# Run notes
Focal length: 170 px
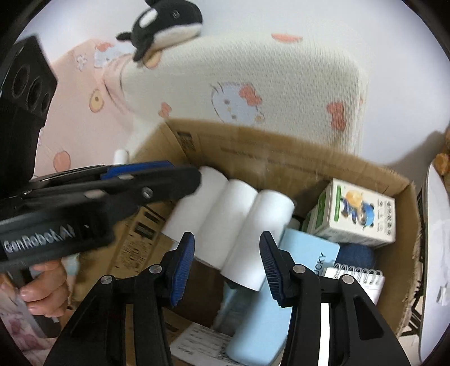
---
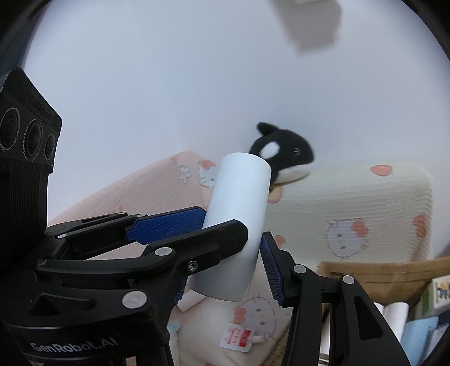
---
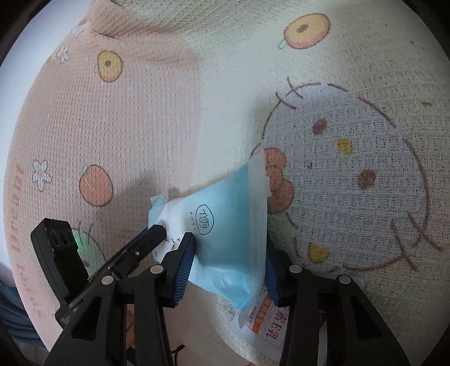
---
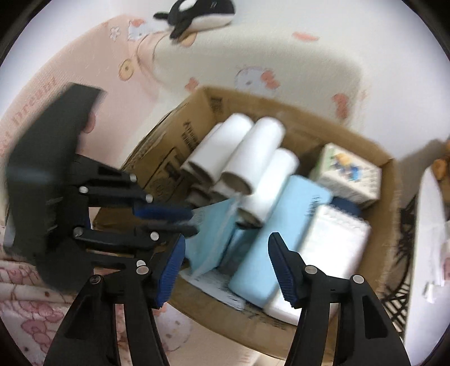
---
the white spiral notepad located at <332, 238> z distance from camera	6.0 inches
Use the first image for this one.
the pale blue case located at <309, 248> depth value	5.4 inches
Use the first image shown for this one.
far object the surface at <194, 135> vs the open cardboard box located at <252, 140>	The surface at <194, 135>
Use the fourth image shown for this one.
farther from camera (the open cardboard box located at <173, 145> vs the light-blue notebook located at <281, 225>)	The open cardboard box
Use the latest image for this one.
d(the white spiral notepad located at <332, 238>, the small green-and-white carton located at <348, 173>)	3.1 inches
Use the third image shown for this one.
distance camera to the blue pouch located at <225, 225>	4.5 inches
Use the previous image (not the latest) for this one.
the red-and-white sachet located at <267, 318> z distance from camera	3.4 inches
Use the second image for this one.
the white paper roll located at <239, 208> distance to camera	4.1 inches
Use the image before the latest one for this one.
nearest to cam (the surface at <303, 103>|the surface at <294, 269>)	The surface at <294, 269>
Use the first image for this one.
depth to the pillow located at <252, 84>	10.2 inches
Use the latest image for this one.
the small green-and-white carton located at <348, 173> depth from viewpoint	6.5 inches
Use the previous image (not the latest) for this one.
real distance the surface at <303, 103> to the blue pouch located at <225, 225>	3.8 inches
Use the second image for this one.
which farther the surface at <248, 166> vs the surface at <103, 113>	The surface at <103, 113>
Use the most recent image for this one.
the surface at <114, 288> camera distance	2.3 inches
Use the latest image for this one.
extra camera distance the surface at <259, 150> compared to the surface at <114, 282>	5.1 inches
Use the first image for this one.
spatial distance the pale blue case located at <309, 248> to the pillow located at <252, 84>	10.5 inches
